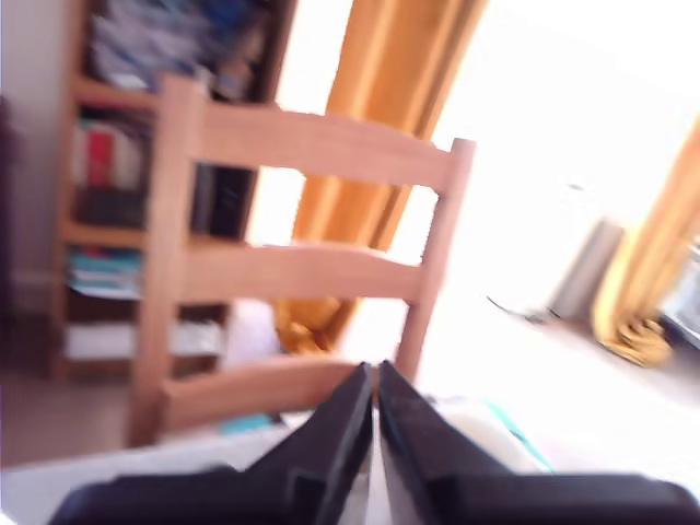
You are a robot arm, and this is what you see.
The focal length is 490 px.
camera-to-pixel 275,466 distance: 3.2 inches
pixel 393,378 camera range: 4.6 inches
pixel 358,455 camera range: 4.1 inches
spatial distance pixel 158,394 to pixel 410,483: 16.7 inches
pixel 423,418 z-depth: 3.8 inches
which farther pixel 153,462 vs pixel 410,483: pixel 153,462
